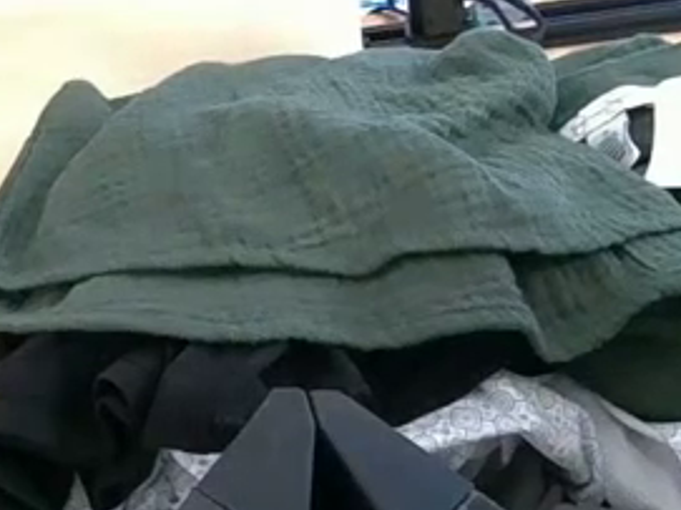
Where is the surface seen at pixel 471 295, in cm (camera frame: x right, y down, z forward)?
(3.4, 1.1, 21.8)

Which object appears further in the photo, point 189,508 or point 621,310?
point 621,310

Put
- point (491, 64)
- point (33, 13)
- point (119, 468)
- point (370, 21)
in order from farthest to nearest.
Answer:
1. point (370, 21)
2. point (33, 13)
3. point (491, 64)
4. point (119, 468)

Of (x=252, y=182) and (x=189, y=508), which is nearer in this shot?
(x=189, y=508)

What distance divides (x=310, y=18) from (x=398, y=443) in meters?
0.389

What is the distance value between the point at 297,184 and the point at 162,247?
45 millimetres

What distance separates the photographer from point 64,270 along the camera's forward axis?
0.240m

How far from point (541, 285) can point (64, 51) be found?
13.41 inches

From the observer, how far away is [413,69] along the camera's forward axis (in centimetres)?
32.1

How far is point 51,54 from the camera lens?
0.463 m

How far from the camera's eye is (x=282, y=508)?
2.75 inches

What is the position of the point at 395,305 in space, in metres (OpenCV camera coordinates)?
(0.014, 0.013, 0.219)

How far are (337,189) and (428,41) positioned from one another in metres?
0.541

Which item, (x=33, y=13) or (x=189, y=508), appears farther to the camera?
(x=33, y=13)

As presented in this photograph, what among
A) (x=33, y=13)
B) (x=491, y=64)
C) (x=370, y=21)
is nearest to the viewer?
(x=491, y=64)

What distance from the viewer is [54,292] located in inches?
9.39

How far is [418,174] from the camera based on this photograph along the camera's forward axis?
23.7cm

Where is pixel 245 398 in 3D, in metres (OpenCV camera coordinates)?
(-0.025, 0.037, 0.205)

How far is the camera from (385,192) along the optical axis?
0.774 ft

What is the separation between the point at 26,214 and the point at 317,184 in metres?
0.103

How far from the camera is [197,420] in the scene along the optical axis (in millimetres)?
202

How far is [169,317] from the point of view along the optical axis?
21.4 cm

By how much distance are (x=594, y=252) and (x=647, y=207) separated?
0.098ft
